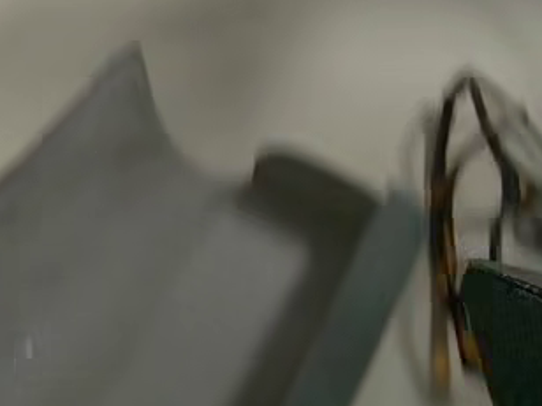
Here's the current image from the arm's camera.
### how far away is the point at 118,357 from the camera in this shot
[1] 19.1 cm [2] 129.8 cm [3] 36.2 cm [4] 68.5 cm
[1] 19.1 cm

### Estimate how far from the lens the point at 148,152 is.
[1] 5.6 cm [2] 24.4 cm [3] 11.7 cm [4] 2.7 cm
[2] 24.4 cm

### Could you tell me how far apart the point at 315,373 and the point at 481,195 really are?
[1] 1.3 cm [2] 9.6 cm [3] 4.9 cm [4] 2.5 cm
[2] 9.6 cm

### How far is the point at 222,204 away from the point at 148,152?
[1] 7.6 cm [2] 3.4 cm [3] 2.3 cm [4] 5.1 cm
[2] 3.4 cm

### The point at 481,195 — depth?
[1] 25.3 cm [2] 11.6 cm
[1] 25.3 cm

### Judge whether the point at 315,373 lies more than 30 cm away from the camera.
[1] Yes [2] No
[2] No

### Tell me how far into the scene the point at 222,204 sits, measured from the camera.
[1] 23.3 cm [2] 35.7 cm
[1] 23.3 cm

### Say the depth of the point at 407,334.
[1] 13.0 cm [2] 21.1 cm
[2] 21.1 cm

